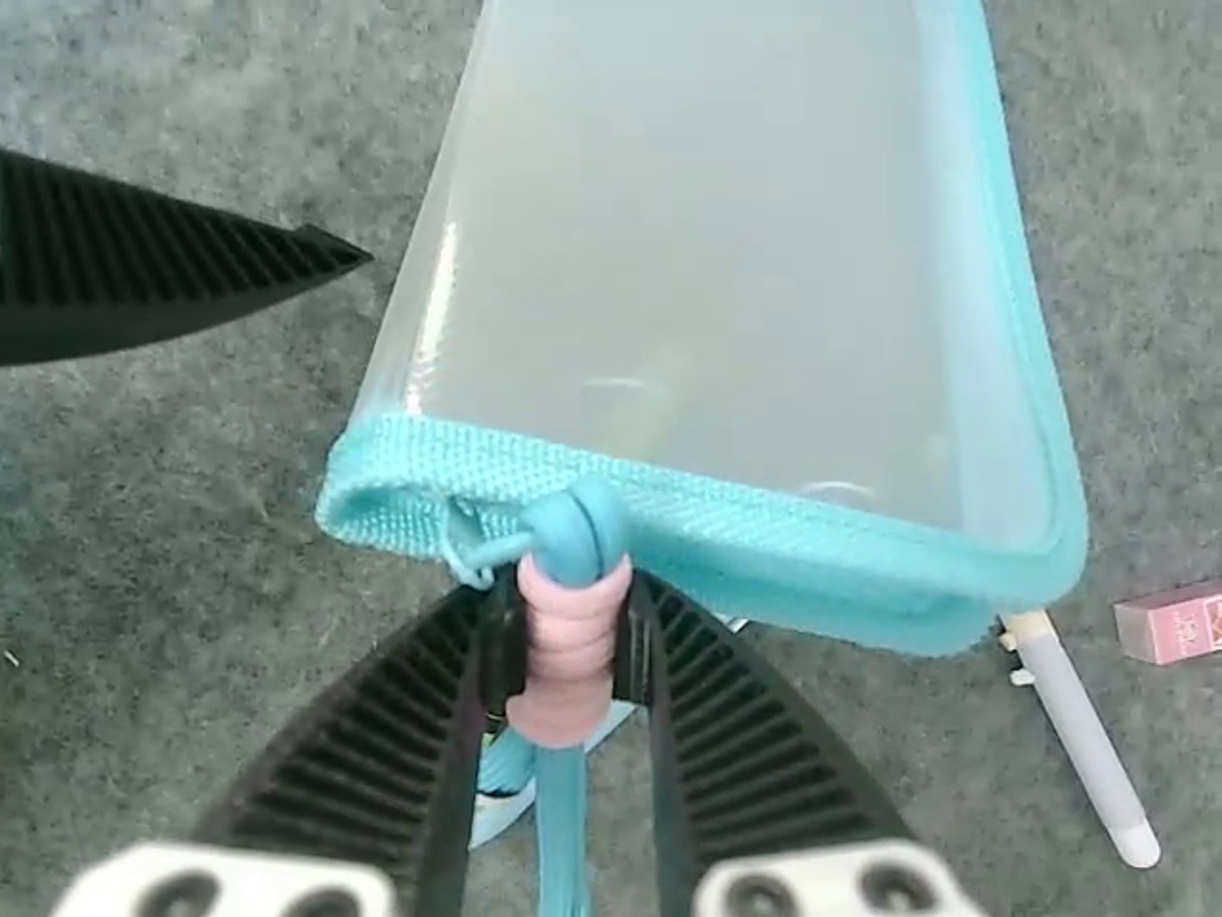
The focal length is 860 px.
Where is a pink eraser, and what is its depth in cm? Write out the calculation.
Position in the image: (1169, 619)
Edges: (1166, 593), (1182, 659)
Span in the image = √((1182 - 1166)² + (659 - 593)²) = 68 px
True span ≈ 1.9 cm
Depth = focal length · true span / span in the image = 860 · 1.9 / 68 = 24.0 cm
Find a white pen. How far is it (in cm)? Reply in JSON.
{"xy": [1079, 726], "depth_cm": 25.0}
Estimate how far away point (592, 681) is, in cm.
12.6
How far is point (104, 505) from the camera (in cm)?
22.4
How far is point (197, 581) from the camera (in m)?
0.227
